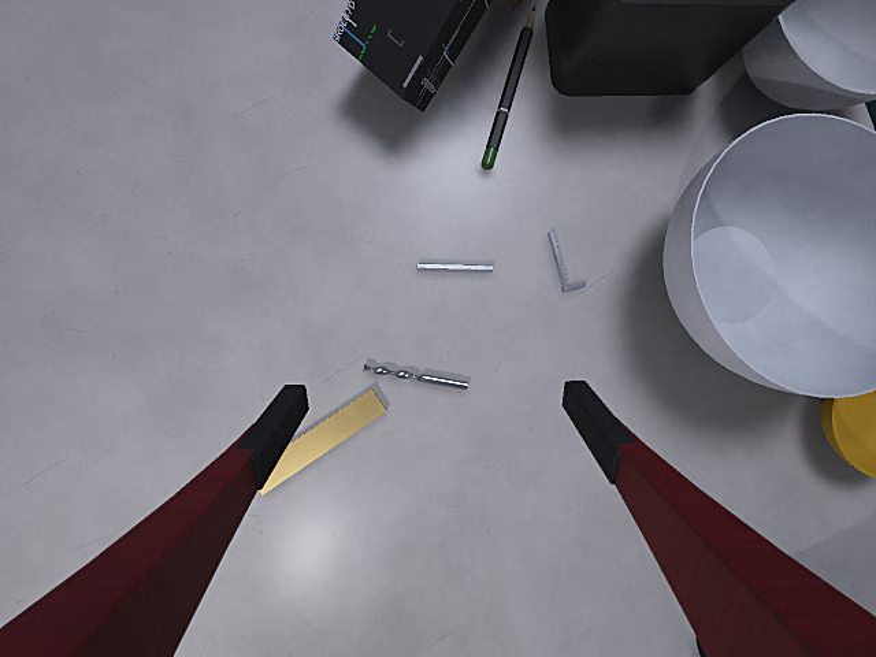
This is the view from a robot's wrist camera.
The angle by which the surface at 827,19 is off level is 42°.
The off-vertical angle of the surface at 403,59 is 59°.
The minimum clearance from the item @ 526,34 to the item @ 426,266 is 7.2 centimetres.
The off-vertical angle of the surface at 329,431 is 90°.
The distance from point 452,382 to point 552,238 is 13.0 centimetres.
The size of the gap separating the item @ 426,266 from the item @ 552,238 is 4.7 centimetres.
